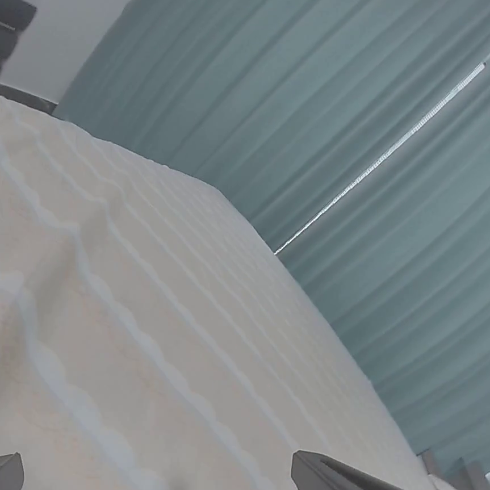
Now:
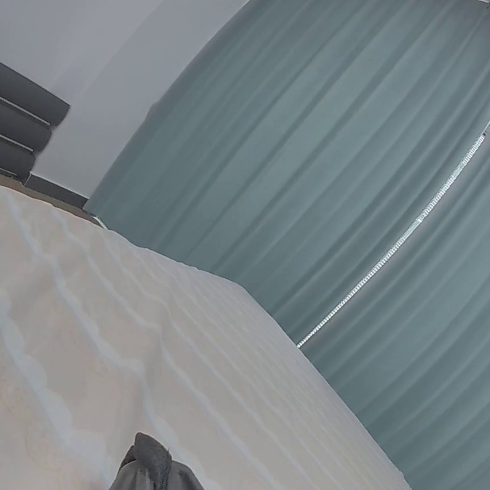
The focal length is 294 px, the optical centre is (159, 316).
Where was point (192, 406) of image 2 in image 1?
[134, 271]
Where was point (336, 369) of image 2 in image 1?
[316, 275]
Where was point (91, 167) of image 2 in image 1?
[60, 70]
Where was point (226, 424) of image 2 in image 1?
[171, 292]
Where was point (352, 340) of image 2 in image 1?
[331, 248]
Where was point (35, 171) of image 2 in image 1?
[1, 80]
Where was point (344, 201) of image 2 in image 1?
[332, 107]
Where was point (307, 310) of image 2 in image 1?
[290, 214]
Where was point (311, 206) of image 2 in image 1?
[297, 110]
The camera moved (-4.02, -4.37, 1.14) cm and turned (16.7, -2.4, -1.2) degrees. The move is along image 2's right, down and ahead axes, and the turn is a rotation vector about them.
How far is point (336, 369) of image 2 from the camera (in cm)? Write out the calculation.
In image 1: (316, 275)
Lens distortion: too large to triangulate
Depth by eye ≈ 119.8 cm
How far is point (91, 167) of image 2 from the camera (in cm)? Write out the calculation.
In image 1: (60, 70)
Lens distortion: too large to triangulate
Depth by eye ≈ 185.3 cm
